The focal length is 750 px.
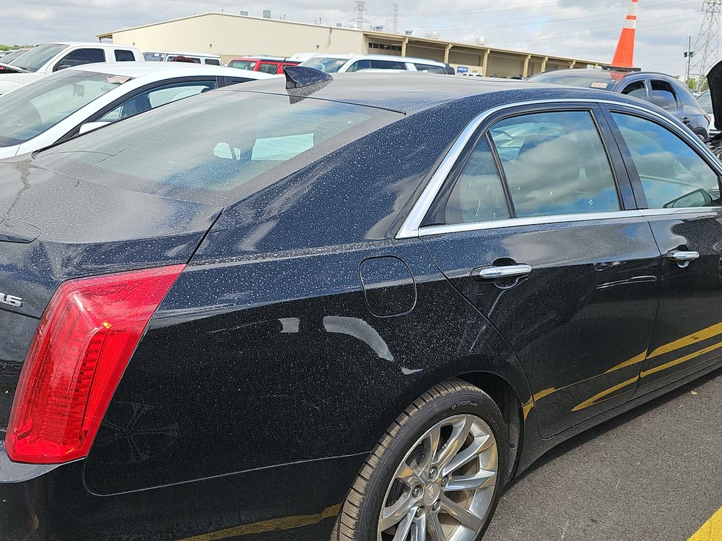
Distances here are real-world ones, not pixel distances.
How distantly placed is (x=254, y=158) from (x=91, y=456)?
1.08 meters

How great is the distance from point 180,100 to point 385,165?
1.49 m

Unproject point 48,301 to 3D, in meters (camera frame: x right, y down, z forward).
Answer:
(-0.72, 0.07, 1.74)

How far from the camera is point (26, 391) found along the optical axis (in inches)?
68.1

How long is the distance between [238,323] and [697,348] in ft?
8.64

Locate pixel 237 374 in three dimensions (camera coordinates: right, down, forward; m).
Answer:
(-0.31, 0.26, 1.86)

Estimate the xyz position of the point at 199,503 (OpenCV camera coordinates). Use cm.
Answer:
(-41, 59, 187)

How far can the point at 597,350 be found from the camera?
2884 millimetres

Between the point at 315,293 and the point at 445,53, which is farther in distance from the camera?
the point at 445,53

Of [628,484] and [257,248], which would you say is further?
[628,484]

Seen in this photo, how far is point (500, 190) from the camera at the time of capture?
2.61m

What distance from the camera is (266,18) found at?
57417 millimetres

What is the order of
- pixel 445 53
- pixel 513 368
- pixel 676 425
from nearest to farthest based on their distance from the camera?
pixel 513 368 < pixel 676 425 < pixel 445 53

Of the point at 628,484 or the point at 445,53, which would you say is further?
the point at 445,53

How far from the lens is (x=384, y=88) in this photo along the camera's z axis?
2.92 m

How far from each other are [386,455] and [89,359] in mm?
892

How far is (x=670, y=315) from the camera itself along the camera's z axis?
325cm

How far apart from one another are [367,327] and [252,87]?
1.58 m

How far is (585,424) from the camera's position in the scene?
310 cm

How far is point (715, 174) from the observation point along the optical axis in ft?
12.3

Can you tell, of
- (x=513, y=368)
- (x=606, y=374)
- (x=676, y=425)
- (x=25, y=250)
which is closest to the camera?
(x=25, y=250)

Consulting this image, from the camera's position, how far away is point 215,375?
183 cm

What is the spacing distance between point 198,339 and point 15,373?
423 mm
